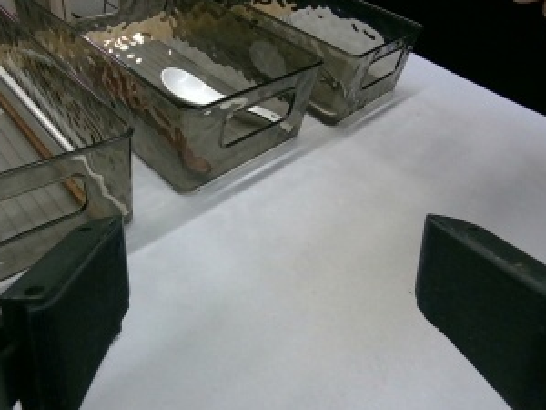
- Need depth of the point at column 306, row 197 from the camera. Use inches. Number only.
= 13.0
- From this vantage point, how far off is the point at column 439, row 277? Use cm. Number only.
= 9.3
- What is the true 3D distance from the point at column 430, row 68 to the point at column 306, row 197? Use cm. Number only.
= 36.8
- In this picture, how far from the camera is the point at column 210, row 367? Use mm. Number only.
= 215
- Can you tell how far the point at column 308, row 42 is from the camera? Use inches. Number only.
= 15.0
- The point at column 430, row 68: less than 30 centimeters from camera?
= No
